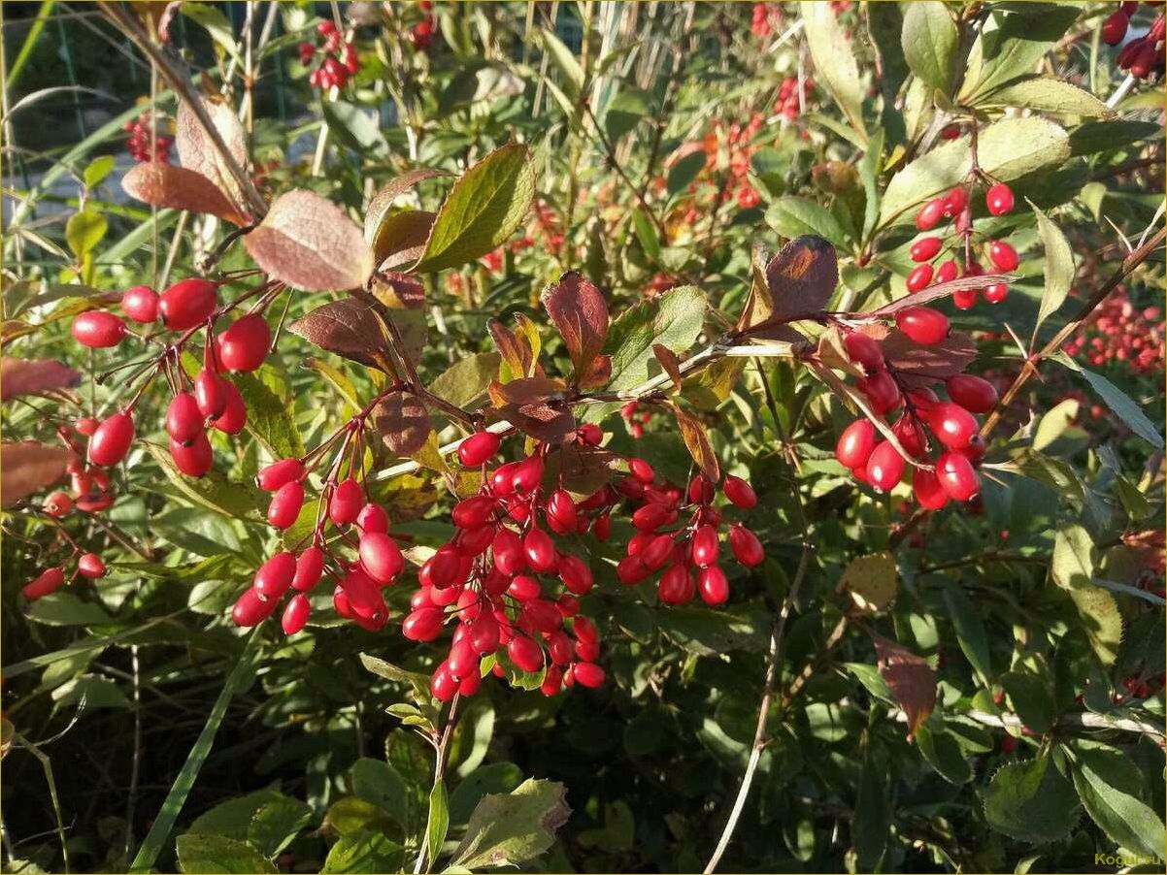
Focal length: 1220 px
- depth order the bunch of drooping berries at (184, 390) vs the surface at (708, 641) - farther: The surface at (708, 641).
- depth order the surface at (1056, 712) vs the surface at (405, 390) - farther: The surface at (1056, 712).
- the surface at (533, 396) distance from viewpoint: 0.218 m.
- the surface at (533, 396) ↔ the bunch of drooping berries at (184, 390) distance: 0.061 m.
